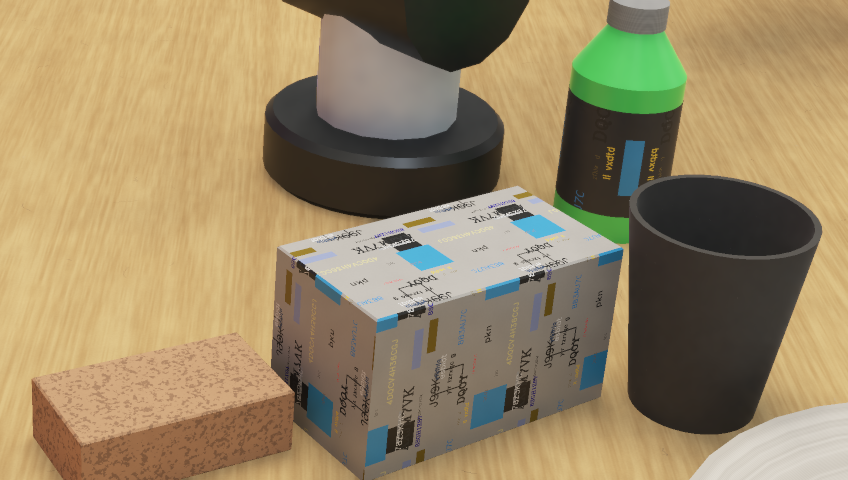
more remote of the box at (163, 413) and the bottle at (619, 117) - The bottle.
more remote of pixel (741, 122) and the cup at (709, 298) - Pixel (741, 122).
pixel (113, 433) distance from lens - 0.613 meters.
the bottle at (619, 117) to pixel (741, 122) dist - 0.220 meters.
pixel (631, 324) distance from lens - 0.701 meters.
